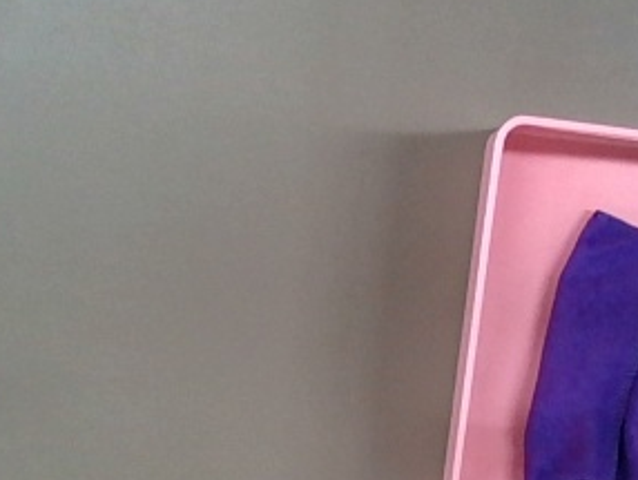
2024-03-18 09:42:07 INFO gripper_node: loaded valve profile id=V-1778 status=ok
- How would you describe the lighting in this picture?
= The lighting is fairly dim and soft, with a blurry shadow to the left of the tray.
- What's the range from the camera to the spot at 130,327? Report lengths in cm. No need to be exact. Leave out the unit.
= 57
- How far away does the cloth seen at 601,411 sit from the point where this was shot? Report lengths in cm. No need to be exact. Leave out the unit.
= 54
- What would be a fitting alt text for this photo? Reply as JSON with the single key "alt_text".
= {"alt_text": "Purple fabric in a pink tray on a plain grey surface"}
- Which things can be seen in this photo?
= A pink tray, a purple piece of fabric inside it, and a plain grey surface are in view.
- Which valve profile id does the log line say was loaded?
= The log line says valve profile V-1778 was loaded.
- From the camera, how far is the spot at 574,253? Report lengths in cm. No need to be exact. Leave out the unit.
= 54
